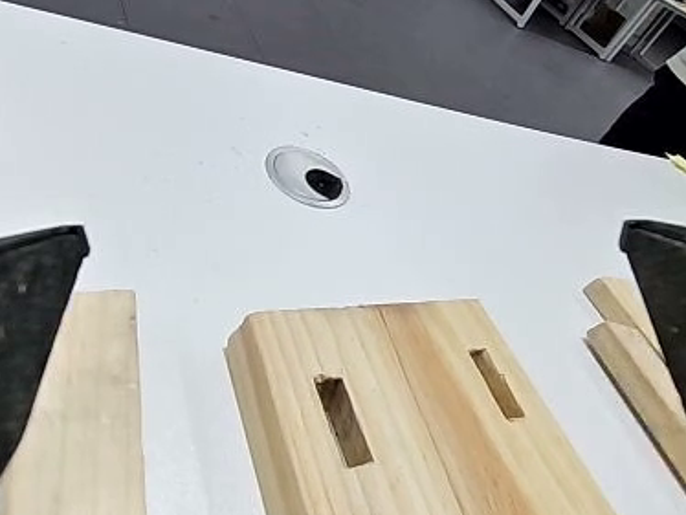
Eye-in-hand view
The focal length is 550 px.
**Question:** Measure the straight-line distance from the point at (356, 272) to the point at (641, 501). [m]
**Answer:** 0.193 metres

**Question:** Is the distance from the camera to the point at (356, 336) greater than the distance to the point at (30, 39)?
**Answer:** no

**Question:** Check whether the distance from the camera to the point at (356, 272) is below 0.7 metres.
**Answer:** yes

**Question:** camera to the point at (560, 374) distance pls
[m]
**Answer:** 0.331 metres

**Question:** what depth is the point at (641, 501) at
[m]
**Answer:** 0.284 metres

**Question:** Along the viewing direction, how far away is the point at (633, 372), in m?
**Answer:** 0.345 metres

